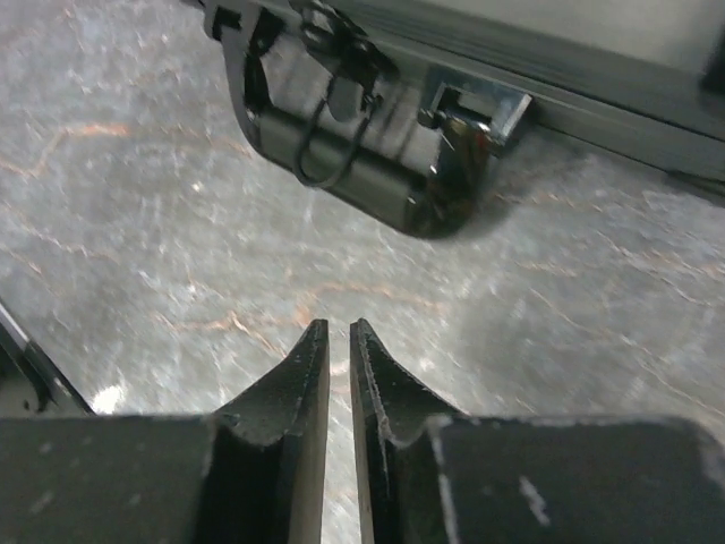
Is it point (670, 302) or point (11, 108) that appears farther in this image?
point (11, 108)

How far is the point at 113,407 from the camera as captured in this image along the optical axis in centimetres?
29.6

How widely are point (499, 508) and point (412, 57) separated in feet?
0.535

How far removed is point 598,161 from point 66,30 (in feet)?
1.256

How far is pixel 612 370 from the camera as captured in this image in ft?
0.578

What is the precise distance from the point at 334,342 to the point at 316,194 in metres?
0.073

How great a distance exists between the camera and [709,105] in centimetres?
9.4

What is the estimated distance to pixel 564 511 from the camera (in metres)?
0.031

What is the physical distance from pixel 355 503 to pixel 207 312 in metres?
0.126

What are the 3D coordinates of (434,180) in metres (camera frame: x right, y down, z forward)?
(0.026, -0.034, 0.182)

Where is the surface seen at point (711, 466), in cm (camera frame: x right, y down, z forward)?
(2.3, 1.3, 3.3)

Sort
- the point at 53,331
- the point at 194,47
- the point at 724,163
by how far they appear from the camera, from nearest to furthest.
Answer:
the point at 724,163
the point at 194,47
the point at 53,331

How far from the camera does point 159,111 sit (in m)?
0.301

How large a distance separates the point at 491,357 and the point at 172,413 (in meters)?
0.182

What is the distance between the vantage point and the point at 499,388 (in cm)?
19.3

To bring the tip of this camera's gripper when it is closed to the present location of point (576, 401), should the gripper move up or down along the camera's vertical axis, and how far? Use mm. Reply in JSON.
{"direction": "down", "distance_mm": 30}

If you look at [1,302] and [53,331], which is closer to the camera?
[53,331]

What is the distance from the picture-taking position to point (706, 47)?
0.088 meters

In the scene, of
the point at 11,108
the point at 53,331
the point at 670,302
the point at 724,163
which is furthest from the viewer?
the point at 11,108

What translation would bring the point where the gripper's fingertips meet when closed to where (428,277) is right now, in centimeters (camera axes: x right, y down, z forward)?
(3.5, -1.5, 6.1)

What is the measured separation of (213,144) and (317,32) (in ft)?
0.416

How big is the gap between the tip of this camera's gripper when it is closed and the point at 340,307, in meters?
0.080

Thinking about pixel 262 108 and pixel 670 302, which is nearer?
pixel 670 302

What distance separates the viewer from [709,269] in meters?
0.166

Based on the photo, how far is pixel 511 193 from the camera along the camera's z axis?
0.649ft

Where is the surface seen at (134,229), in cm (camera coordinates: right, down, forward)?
(-14.4, -2.7, 30.1)

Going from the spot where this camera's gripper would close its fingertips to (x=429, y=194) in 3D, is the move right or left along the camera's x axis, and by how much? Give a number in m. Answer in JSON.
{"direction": "right", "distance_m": 0.033}
